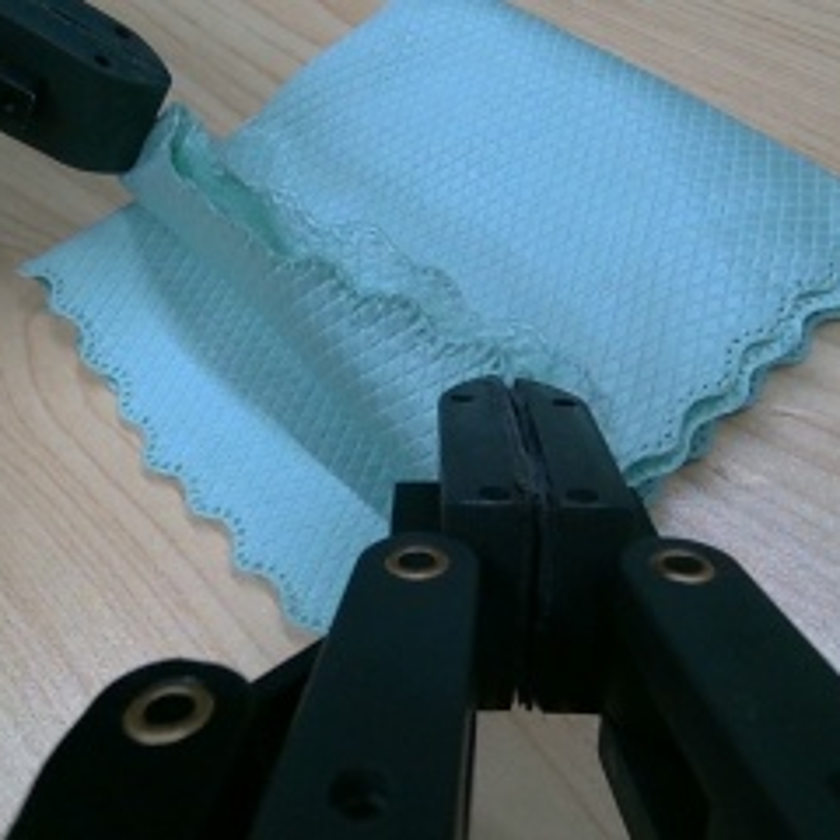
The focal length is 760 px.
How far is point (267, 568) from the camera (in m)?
0.11
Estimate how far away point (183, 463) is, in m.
0.14
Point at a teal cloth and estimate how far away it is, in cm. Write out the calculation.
Position in the image: (484, 208)
Edge pixels: (149, 459), (715, 109)
Size in the image = √((715 − 149)² + (459 − 109)²) = 665 px
True size ≈ 12.3 cm
Distance = focal length × true size / size in the image = 760 × 12.3 / 665 = 14.1 cm
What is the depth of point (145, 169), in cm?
14.5
